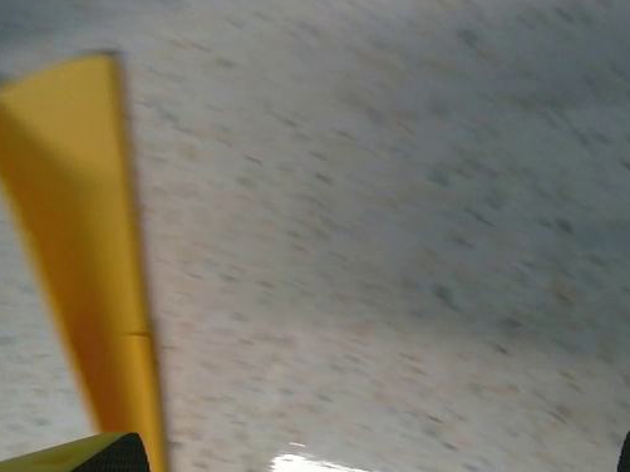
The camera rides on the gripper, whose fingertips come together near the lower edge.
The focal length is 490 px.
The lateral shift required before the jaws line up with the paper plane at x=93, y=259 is 4.2 in left.
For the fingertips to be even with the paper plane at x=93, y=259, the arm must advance 3.8 in.
